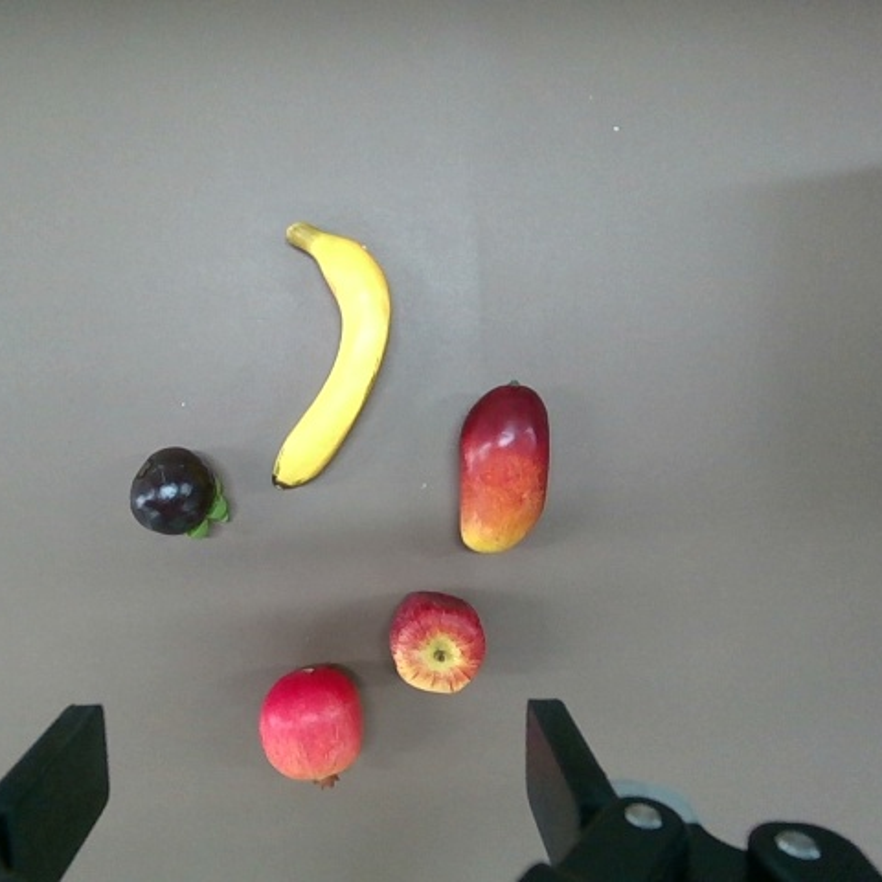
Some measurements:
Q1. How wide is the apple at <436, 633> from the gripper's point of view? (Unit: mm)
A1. Maybe 65 mm.

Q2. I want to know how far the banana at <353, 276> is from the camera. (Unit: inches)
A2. The camera is 19.6 in from the banana at <353, 276>.

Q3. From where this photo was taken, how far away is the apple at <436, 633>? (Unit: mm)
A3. I'd estimate 490 mm.

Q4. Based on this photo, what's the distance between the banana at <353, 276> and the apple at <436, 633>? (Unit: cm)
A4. They're about 25.4 cm apart.

